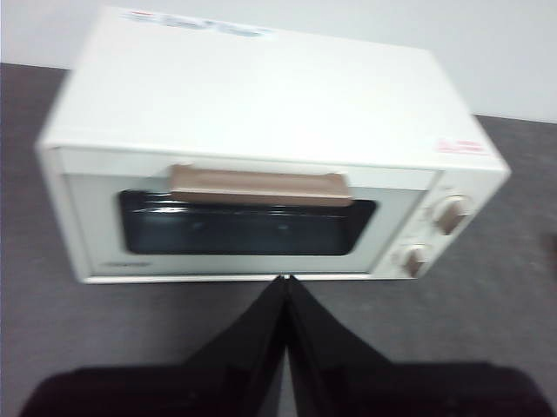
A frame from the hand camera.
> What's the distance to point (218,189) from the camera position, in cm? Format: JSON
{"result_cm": 28.4}
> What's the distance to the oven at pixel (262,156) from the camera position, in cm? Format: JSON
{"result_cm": 29.4}
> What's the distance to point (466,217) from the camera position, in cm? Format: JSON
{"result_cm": 36.9}
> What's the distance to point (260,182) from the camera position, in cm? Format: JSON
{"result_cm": 29.6}
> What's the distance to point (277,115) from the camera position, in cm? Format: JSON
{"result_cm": 33.2}
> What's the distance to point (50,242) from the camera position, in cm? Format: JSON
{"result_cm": 44.6}
